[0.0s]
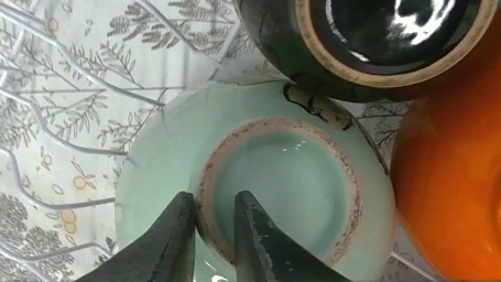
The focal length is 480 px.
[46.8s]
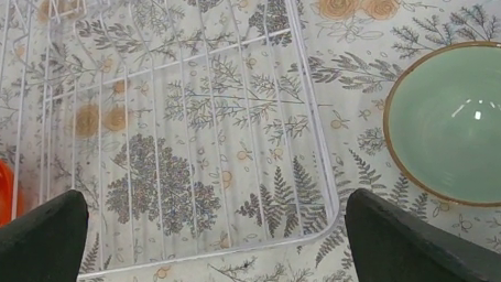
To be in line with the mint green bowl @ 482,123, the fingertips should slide 200 millimetres to the right.
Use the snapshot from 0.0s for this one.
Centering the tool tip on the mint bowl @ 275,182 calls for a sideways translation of 20 millimetres to the right.
